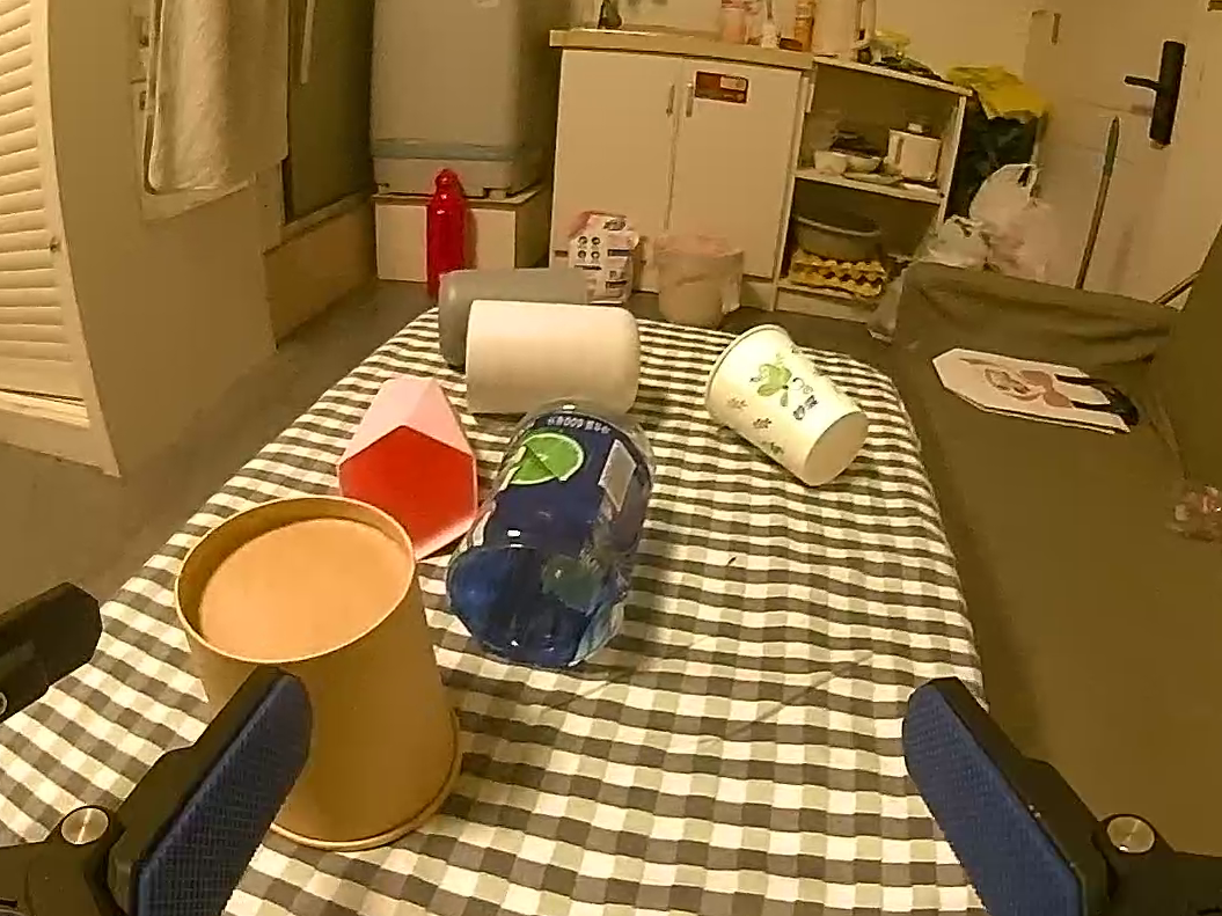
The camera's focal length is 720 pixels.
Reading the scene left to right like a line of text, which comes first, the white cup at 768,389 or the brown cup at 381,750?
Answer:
the brown cup
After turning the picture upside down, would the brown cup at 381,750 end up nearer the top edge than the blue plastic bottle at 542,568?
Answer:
yes
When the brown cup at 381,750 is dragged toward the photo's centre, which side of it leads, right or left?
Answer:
right
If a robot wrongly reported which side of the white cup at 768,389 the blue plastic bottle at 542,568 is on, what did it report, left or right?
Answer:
right
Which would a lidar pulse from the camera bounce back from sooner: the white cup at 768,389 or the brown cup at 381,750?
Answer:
the brown cup
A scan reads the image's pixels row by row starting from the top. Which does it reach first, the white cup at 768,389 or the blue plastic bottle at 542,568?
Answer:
the white cup
